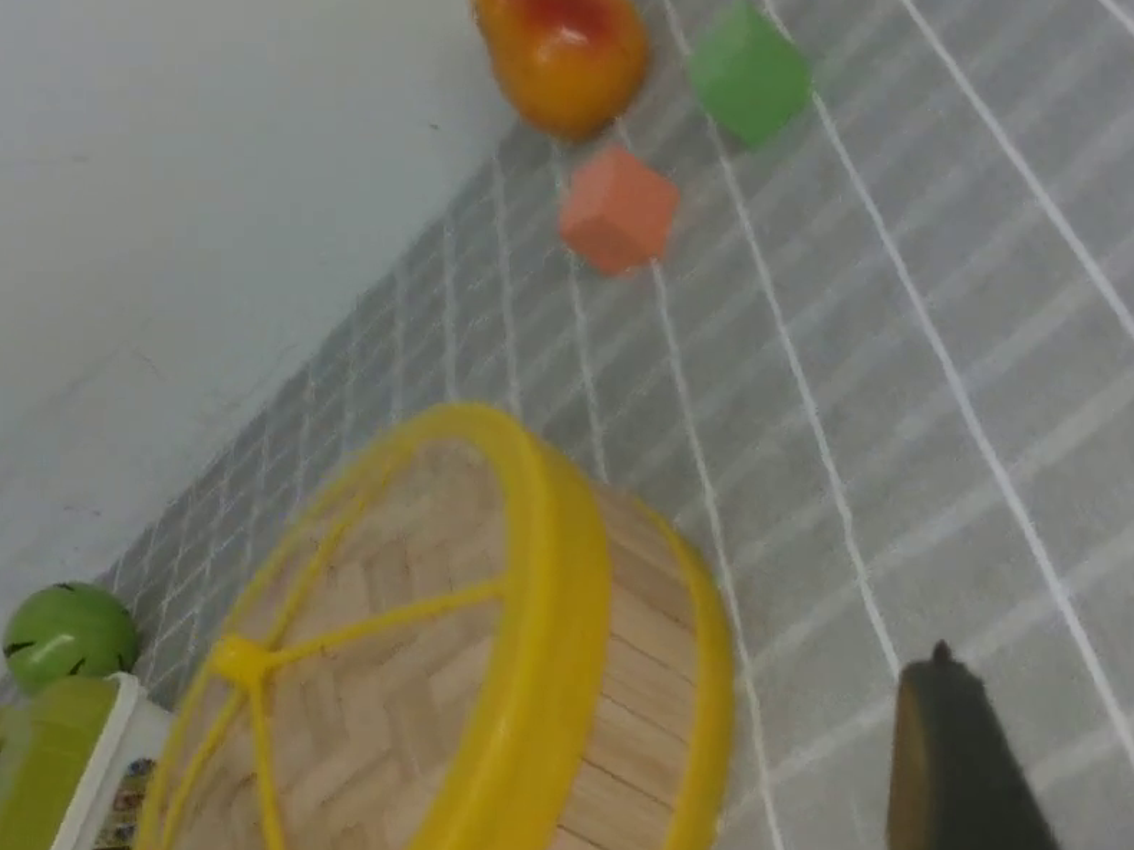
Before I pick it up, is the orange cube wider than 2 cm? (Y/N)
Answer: Y.
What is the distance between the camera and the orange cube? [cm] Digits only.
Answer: 56.4
